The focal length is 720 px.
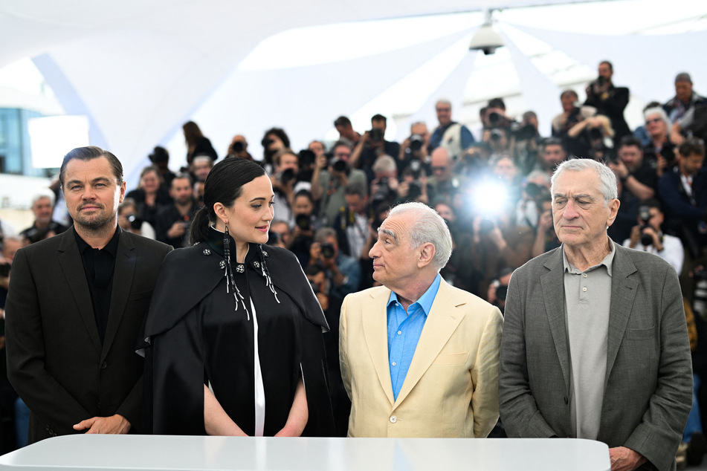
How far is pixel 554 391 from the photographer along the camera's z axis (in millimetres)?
2189

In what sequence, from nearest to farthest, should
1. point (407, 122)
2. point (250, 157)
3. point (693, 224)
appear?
point (693, 224)
point (250, 157)
point (407, 122)

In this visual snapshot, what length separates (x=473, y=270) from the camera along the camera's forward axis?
16.6 feet

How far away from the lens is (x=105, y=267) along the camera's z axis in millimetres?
2404

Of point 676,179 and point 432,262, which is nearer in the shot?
point 432,262

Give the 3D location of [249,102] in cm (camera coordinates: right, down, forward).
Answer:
(-118, -150, 816)

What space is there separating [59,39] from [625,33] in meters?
5.47

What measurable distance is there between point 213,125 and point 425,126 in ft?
10.1

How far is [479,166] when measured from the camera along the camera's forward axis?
5.38m

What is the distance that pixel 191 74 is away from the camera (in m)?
7.79

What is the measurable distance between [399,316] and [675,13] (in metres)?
5.70

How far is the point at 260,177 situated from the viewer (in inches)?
91.9

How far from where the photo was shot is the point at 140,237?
98.3 inches

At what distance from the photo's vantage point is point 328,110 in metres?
7.91

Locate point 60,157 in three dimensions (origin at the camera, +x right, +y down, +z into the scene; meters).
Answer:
(-2.68, -0.71, 6.62)

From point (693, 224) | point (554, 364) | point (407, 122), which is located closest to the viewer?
point (554, 364)

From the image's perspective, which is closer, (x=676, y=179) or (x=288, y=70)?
(x=676, y=179)

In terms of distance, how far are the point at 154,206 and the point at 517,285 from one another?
4204 mm

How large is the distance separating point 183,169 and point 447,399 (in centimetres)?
442

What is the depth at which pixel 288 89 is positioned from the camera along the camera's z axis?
26.7 ft

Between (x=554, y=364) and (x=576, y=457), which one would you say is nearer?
(x=576, y=457)

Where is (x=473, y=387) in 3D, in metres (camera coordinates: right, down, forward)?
(0.39, 0.49, 2.35)

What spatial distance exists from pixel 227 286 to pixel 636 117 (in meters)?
4.35
